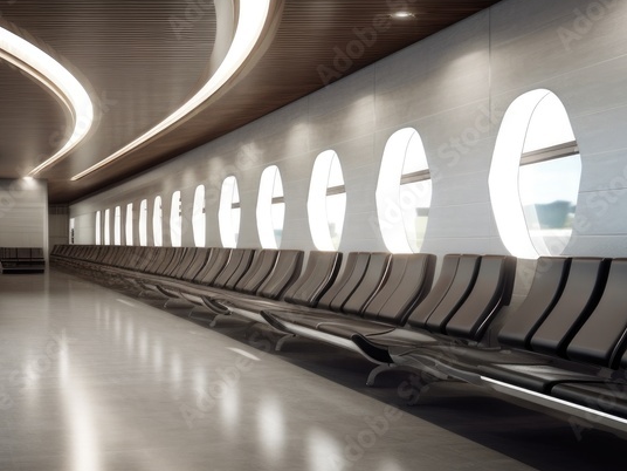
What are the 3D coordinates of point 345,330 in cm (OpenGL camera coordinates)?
(23, -67, -586)

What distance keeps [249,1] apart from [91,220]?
2699cm

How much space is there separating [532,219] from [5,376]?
23.5 meters

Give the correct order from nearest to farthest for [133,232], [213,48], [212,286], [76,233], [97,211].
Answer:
[213,48]
[212,286]
[133,232]
[97,211]
[76,233]

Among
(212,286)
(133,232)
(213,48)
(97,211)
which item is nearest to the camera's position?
(213,48)

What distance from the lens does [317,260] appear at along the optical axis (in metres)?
8.65

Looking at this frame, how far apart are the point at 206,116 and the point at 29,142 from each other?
5910 mm

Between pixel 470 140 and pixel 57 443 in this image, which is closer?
pixel 57 443

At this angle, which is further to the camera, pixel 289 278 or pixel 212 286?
pixel 212 286

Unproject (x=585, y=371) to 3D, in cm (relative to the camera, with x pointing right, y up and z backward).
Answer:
(176, -88, -543)

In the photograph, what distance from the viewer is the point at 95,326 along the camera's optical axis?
9.77 m

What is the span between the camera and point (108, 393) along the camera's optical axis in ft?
17.9

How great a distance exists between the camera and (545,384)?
3.74 metres

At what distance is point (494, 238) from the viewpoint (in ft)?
21.6

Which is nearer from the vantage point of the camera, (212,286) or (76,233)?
(212,286)

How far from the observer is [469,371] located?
14.2 feet

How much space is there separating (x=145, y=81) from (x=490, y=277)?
18.4 feet

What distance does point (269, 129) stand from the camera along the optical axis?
11.9m

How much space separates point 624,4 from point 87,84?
6.73 m

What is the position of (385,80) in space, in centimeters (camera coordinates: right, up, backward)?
(73, 158, -839)

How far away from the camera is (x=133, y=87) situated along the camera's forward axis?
33.1 feet

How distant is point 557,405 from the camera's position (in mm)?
3617

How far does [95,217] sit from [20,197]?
5.59 meters
